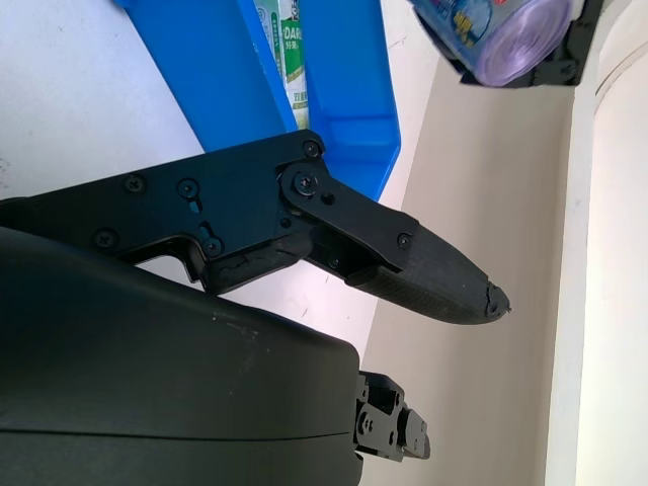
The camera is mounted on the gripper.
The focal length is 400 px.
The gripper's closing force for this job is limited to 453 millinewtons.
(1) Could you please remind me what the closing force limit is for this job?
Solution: 453 millinewtons
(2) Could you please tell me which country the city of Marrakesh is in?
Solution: Morocco
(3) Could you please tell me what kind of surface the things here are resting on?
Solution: They appear to be resting on a plain white surface.
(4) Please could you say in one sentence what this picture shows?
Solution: It shows a close view of a black robotic gripper near a blue plastic container holding a green and white package.
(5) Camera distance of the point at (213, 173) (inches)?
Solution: 3.0 inches
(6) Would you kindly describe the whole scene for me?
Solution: A black robotic gripper with jointed fingers reaches across the view from the left. Behind it is a bright blue plastic container with a green and white package inside, on a white surface. At the top right there is a clear, purplish container with colourful printing, next to a black part.
